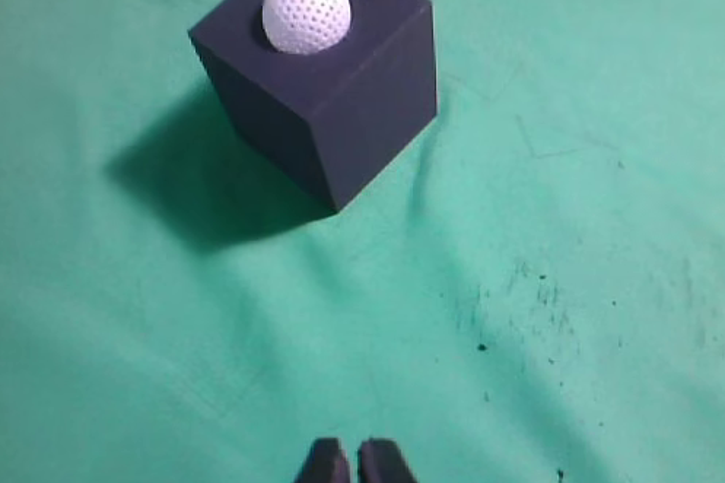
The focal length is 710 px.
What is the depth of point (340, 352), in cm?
34.7
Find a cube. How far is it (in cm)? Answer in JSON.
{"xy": [321, 83], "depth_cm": 31.2}
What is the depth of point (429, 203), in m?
0.38
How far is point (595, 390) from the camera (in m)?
0.32
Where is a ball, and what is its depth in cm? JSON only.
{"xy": [307, 10], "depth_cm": 31.4}
